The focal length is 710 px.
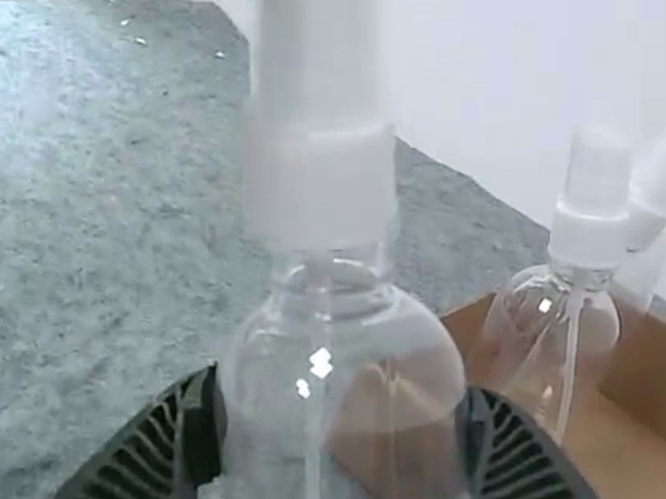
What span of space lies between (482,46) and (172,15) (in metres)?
0.348

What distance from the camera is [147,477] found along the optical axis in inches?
3.99

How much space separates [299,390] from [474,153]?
1.568 feet

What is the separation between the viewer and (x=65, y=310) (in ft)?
1.062

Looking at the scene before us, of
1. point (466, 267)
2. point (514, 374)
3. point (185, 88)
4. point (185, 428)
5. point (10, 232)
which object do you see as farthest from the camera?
point (185, 88)

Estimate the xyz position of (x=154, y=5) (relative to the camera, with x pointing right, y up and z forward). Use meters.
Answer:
(-0.183, 0.251, 0.744)

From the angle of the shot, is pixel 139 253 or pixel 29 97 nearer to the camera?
pixel 139 253

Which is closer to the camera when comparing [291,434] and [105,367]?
[291,434]

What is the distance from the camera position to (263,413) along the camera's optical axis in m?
0.117

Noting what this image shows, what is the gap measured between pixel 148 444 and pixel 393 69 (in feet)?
1.759

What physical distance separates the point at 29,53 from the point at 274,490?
0.531 m

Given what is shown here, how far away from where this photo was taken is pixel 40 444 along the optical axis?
0.260m

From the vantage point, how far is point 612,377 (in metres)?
0.347

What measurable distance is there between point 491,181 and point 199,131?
22.8 centimetres

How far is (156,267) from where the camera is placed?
0.369 m

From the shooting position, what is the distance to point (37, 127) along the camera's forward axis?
46.3 cm

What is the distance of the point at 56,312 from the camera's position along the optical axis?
1.053 feet

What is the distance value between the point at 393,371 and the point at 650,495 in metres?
0.246

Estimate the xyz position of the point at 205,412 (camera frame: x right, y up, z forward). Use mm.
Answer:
(-21, -27, 121)

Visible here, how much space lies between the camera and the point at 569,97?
0.502 m

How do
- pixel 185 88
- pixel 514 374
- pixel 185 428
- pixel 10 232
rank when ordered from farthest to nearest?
pixel 185 88, pixel 10 232, pixel 514 374, pixel 185 428

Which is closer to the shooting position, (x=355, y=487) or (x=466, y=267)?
(x=355, y=487)

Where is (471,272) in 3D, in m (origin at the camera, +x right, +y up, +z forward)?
(0.088, -0.015, 0.454)
